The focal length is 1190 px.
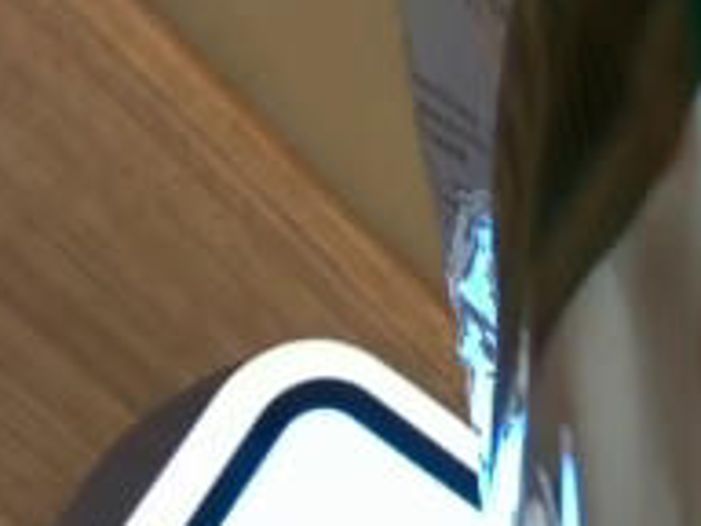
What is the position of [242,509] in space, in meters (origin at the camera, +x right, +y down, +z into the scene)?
(-0.018, 0.045, 0.231)

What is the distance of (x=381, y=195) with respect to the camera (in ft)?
1.228

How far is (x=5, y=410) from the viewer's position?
11.80 inches

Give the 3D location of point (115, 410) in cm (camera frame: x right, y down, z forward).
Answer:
(-5.5, 3.6, 31.4)

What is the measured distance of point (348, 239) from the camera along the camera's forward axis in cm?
37.4

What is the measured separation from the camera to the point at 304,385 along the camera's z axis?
24.0 cm

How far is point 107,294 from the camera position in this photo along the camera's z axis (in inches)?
12.76

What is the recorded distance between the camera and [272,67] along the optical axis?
0.358 m

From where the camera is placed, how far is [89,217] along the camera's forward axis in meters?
0.328

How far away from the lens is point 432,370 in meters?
0.376

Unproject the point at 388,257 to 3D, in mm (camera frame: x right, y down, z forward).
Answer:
(13, -2, 380)

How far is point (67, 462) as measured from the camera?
0.997 ft
